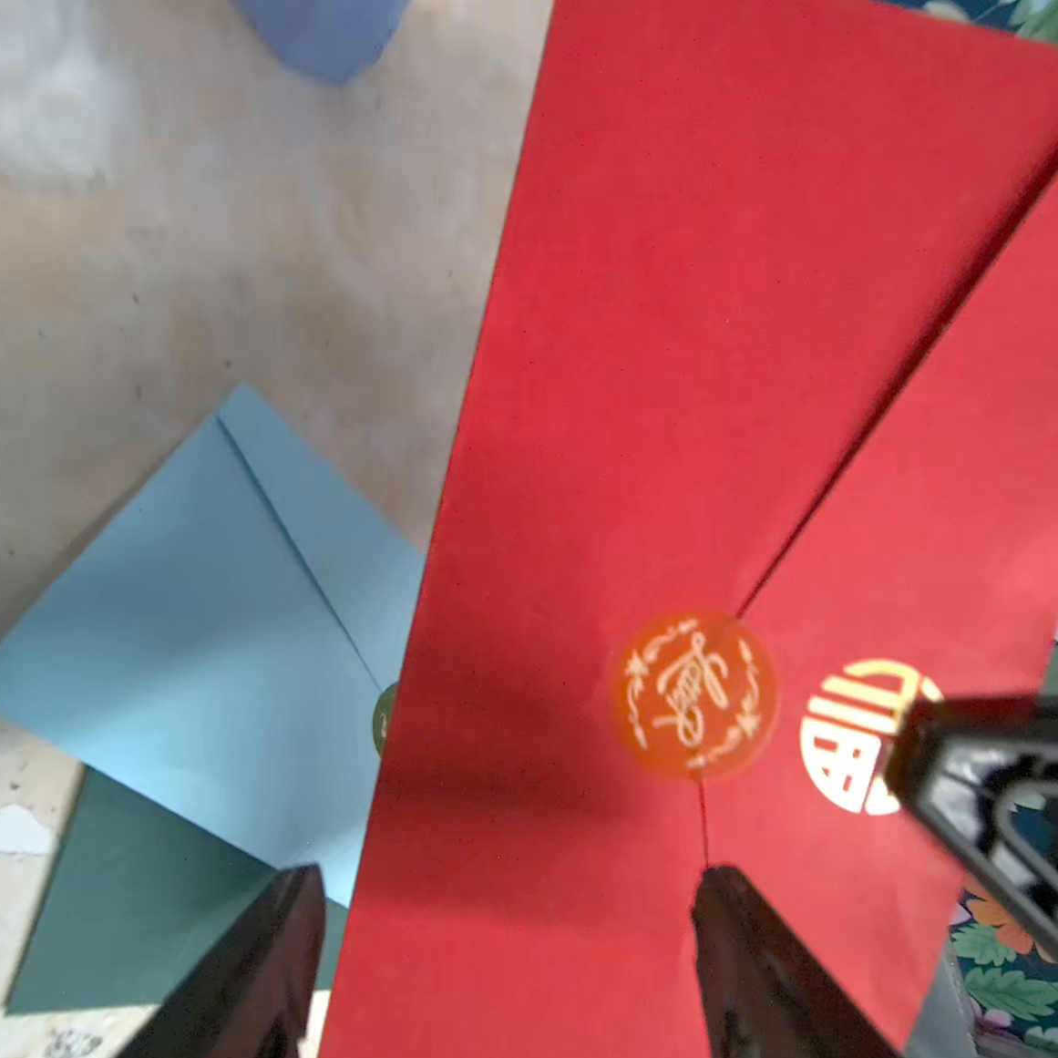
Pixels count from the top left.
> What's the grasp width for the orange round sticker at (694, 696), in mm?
around 29 mm
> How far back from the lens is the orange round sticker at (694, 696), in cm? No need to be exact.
around 11 cm
